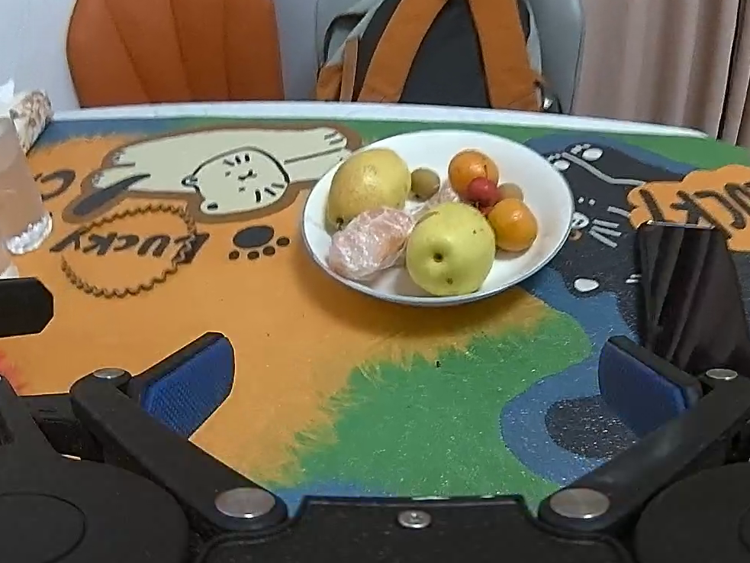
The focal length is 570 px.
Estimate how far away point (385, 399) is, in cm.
34.6
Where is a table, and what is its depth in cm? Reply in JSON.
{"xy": [320, 370], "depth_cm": 36.8}
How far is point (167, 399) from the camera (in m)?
0.10
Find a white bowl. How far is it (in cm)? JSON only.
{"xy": [542, 260], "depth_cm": 37.4}
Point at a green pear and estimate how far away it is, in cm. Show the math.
Position in the image: (450, 247)
Edge pixels: (450, 202), (450, 296)
Span in the image = 296 - 202 = 94 px
Physical span ~ 6.3 cm
Depth = focal length * physical span / span in the image = 570 * 6.3 / 94 = 38.2 cm
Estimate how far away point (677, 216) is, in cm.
45.7
